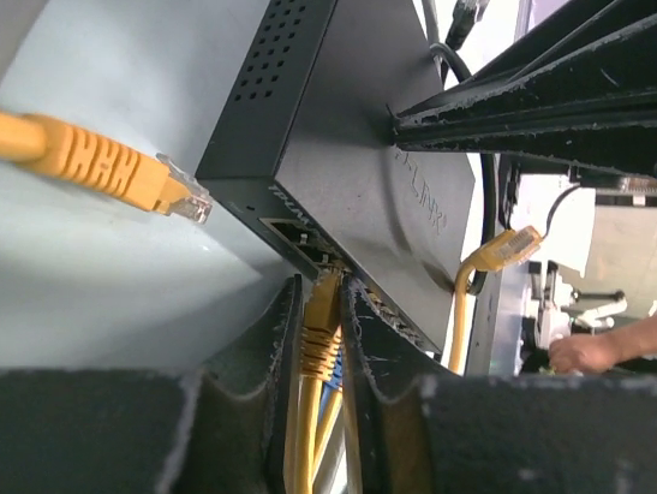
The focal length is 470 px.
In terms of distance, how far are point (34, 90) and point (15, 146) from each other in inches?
0.89

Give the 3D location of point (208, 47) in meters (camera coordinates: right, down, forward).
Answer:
(-0.031, -0.051, 0.118)

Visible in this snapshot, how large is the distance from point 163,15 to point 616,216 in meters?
5.33

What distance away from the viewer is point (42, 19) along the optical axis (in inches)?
3.20

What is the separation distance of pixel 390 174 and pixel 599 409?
13.8 cm

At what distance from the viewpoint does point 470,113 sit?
141 mm

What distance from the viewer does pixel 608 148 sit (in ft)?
0.41

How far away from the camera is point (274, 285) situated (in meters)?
0.15

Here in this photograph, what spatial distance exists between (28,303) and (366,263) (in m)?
0.10

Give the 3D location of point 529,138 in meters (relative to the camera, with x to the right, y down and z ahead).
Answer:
(0.059, -0.032, 0.136)

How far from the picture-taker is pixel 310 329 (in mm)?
140

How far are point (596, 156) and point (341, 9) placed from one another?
0.08m

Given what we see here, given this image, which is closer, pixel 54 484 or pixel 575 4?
pixel 54 484

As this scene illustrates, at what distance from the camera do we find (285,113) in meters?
0.12

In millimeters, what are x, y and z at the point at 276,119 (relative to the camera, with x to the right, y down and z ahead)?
(-13, -31, 115)

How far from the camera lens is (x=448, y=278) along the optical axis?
239mm

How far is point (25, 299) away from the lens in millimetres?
84

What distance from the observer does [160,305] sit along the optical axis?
112 millimetres

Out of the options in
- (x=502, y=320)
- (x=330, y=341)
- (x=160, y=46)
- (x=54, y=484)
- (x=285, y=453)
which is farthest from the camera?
(x=502, y=320)

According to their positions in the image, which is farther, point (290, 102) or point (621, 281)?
point (621, 281)

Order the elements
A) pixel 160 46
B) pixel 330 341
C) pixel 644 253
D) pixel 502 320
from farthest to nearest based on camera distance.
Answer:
pixel 644 253, pixel 502 320, pixel 330 341, pixel 160 46

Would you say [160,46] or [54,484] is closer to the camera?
[54,484]
